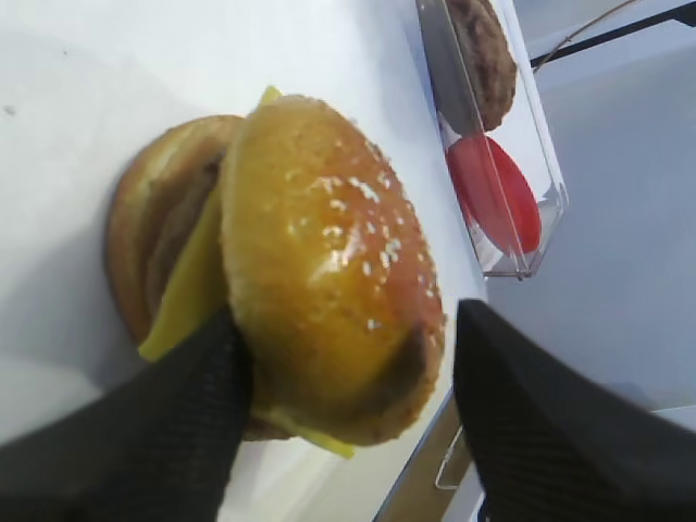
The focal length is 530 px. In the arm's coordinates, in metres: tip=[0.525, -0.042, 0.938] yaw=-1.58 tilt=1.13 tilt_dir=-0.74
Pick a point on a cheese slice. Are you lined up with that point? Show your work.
Cheese slice: pixel (197, 287)
Where the gripper would land if lowered vertically: (354, 359)
Gap right in the image ≈ -0.023 m
Gap up in the image ≈ 0.017 m
Image right, in the arm's axes = (cos(yaw), sin(yaw)) = (cos(-1.58), sin(-1.58)) = (-0.009, -1.000)
Image up, in the arm's axes = (-sin(yaw), cos(yaw)) = (1.000, -0.009)
Move = gap right * image right + gap up * image up = -0.023 * (-0.009, -1.000) + 0.017 * (1.000, -0.009) = (0.017, 0.023) m
Target = tip + move = (0.525, -0.042) + (0.017, 0.023) = (0.542, -0.019) m
Length of the move = sqrt(0.017^2 + 0.023^2) = 0.029 m
Lined up (within 0.02 m)? 0.029 >= 0.02, so no
